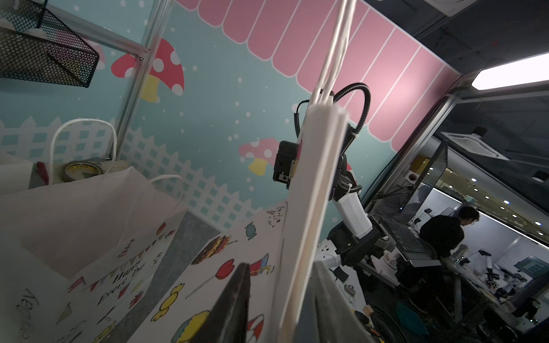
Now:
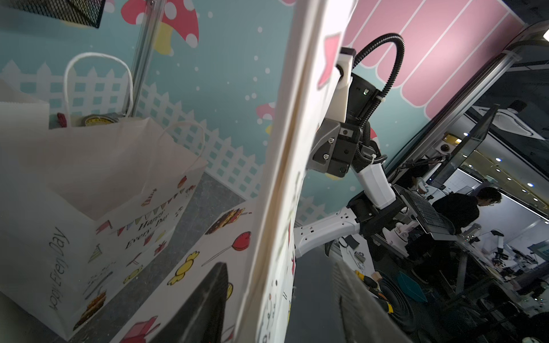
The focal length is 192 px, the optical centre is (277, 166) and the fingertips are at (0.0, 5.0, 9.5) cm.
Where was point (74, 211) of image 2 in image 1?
[48, 271]
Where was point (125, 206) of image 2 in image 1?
[101, 260]
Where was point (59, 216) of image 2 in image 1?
[30, 276]
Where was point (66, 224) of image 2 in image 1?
[37, 284]
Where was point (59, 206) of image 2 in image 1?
[32, 267]
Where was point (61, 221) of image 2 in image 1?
[32, 281]
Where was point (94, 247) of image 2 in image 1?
[65, 306]
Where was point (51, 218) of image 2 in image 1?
[22, 279]
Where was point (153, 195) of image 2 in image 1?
[130, 245]
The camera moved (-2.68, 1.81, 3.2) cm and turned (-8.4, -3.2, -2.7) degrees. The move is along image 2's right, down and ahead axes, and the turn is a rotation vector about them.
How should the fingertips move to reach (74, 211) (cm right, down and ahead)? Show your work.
Same point in image 1: (48, 271)
Lens distortion: small, but non-square pixels can throw off triangulation
Depth ≈ 19.6 cm
Right of the camera ≈ -20.8 cm
Down from the camera ≈ 4.4 cm
Offset = (right, down, depth) − fingertips = (-20.8, 4.4, 19.6) − (0.0, 5.0, 9.5) = (-20.8, -0.6, 10.1) cm
Would the fingertips close on that exact spot? no
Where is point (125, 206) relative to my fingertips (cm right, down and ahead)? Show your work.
Same point in image 1: (101, 260)
Lens distortion: small, but non-square pixels can throw off triangulation
Depth ≈ 23.4 cm
Right of the camera ≈ -18.5 cm
Down from the camera ≈ 4.6 cm
Offset = (right, down, depth) − fingertips = (-18.5, 4.6, 23.4) − (0.0, 5.0, 9.5) = (-18.5, -0.4, 13.9) cm
Would the fingertips close on that exact spot? no
